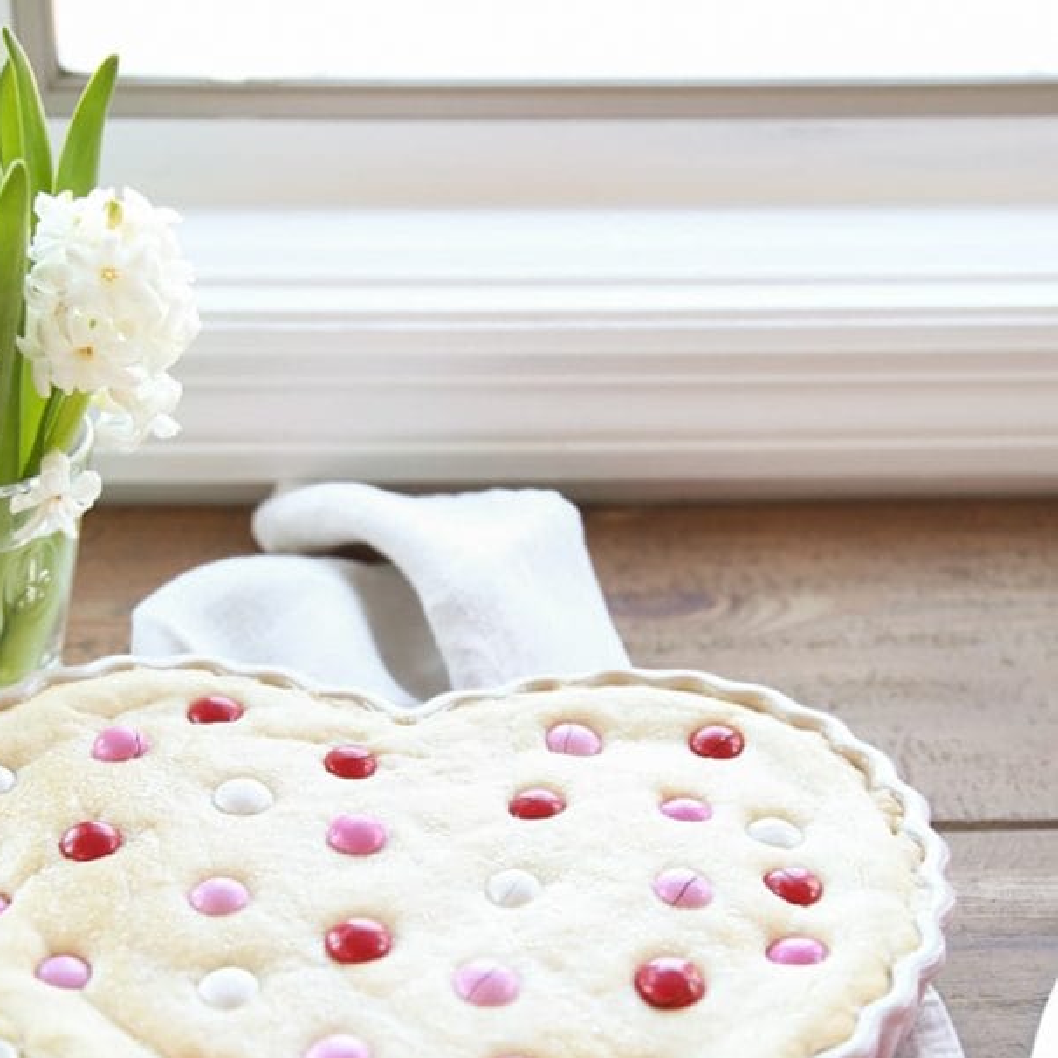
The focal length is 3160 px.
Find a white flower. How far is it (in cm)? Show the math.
Location: (109, 306)
Endpoints: (91, 191), (133, 440)
Span in the image = sqrt((133 - 91)^2 + (440 - 191)^2) = 253 px
True span: about 6.8 cm
Depth = focal length * true span / span in the image = 3160 * 6.8 / 253 = 84.9 cm
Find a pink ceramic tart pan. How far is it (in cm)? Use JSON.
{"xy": [407, 973], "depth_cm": 80.4}
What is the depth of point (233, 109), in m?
1.109
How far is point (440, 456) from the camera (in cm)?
108.0
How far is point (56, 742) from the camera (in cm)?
87.4
